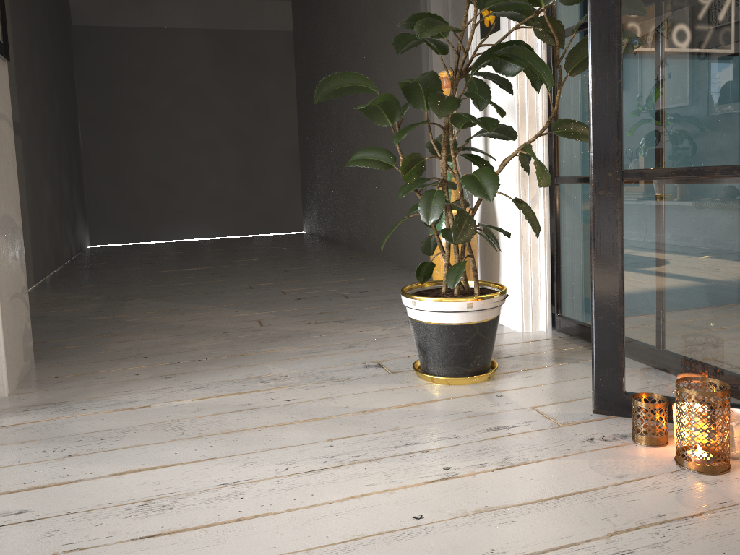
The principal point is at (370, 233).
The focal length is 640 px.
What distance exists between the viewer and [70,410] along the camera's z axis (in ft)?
6.51

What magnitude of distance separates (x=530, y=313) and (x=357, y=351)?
77 centimetres

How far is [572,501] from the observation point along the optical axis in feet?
4.32

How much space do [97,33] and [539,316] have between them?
6.89 m

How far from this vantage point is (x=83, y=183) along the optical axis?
760cm

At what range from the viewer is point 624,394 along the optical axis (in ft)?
5.61

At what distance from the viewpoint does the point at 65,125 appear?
6.57m

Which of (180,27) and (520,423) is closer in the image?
(520,423)

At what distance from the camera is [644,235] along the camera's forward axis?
1.66 metres

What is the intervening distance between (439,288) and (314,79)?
5.38 m

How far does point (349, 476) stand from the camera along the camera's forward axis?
1.47 m

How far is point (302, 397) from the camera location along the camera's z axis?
2024mm

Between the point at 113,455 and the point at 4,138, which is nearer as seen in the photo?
the point at 113,455

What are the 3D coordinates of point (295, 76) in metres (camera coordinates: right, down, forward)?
(-0.96, -2.04, 8.30)

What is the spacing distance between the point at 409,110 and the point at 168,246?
3886 millimetres

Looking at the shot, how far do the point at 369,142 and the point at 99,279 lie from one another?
241 cm

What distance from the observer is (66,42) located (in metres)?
7.01

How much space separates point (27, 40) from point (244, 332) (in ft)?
11.7

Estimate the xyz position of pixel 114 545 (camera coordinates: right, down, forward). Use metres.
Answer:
(-0.49, 0.60, 1.23)

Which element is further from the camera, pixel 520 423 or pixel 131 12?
pixel 131 12

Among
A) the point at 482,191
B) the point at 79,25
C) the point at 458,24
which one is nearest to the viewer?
the point at 482,191

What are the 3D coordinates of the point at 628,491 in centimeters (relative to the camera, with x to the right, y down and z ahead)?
(55, 54, 135)

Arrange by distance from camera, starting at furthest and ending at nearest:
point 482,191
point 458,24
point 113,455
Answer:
1. point 458,24
2. point 482,191
3. point 113,455
